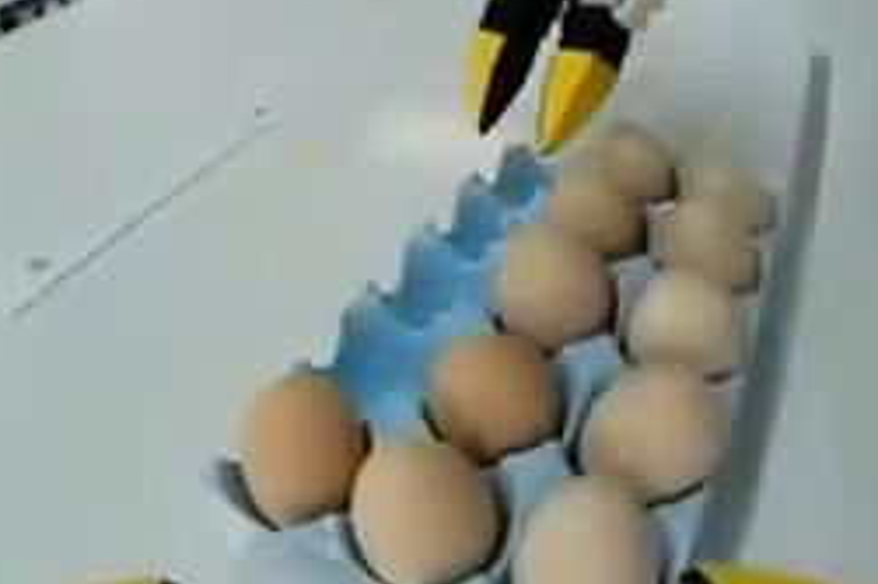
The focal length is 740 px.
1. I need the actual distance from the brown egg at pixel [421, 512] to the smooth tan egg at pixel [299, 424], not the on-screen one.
Approx. 1.9 inches.
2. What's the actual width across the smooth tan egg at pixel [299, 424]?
Approx. 1.4 inches.
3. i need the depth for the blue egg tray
Approx. 9.5 inches.
